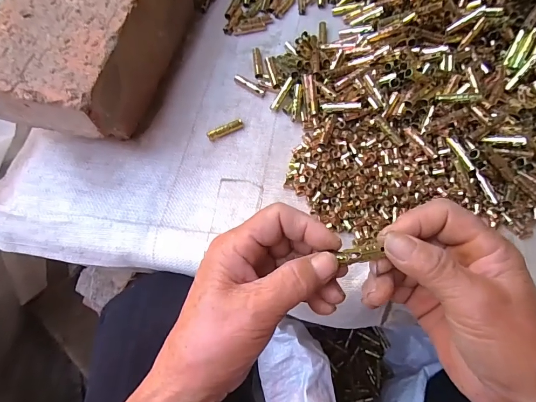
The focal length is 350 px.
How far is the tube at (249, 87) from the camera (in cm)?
39.3
